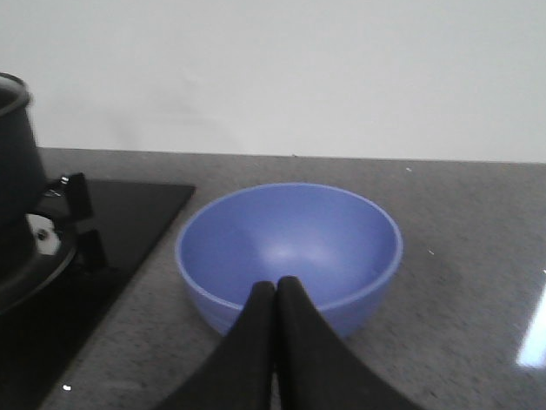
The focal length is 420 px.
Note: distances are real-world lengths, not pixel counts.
Distance from the spot at (238, 333) to the spot at (190, 311)? Round it. Spell it out.
twenty-six centimetres
Distance from the spot at (73, 129) to the spot at (521, 354)? Round it. Spell it out.
fifty-nine centimetres
Distance from the spot at (244, 90) to the spot at (230, 46)? Round it. Spell it out.
five centimetres
In this image, is the spot at (190, 311) over 15 centimetres away from the camera? Answer yes or no.
yes
Need to know the nearer one: the spot at (238, 333) or the spot at (80, 230).
the spot at (238, 333)
Where along the depth axis is the spot at (244, 90), counting from the camera? Round it. Spell it out.
fifty-four centimetres
Order the spot at (73, 129) and the spot at (521, 354) by distance to the camera: which is closest?
the spot at (521, 354)
